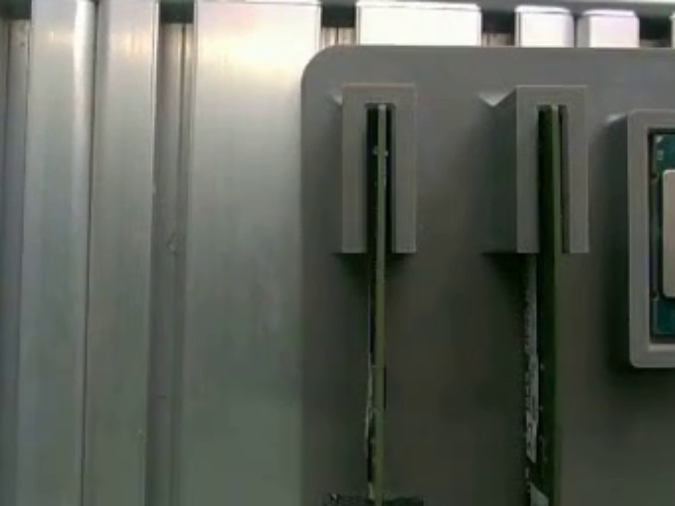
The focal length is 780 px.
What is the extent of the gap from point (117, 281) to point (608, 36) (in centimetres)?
13.6

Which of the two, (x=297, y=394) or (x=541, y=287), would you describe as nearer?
(x=541, y=287)

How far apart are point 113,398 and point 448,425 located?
0.263 feet

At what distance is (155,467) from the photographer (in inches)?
7.47

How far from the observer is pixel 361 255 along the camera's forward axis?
0.18 meters

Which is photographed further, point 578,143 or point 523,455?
point 523,455

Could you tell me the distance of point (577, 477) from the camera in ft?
0.60

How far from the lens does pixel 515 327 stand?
0.18m

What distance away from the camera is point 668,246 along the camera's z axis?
173 millimetres

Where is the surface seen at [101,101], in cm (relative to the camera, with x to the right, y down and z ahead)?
(-5.7, -3.7, 18.9)

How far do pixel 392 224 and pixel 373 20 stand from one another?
59mm

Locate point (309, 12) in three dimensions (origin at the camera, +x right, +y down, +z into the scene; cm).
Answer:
(-0.7, -5.9, 19.0)

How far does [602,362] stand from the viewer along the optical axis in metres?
0.18

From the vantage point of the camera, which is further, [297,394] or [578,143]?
[297,394]

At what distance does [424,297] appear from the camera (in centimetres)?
18.3

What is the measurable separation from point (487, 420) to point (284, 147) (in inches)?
3.17

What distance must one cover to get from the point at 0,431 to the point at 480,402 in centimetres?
11.5

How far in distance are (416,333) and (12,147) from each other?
0.11 m

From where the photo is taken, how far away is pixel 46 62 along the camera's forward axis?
0.620ft

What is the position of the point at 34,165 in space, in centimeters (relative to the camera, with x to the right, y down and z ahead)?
(-7.4, -2.1, 18.9)

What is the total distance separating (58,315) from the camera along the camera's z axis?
0.619ft
